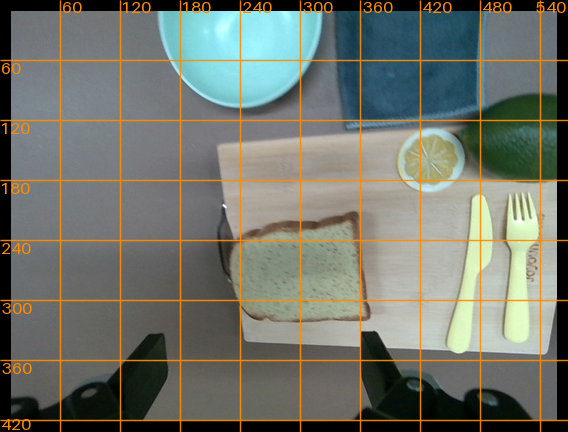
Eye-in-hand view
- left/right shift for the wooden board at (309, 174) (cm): 4 right
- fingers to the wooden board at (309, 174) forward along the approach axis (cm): 18
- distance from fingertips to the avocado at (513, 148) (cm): 22
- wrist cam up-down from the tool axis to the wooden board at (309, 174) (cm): 8 up
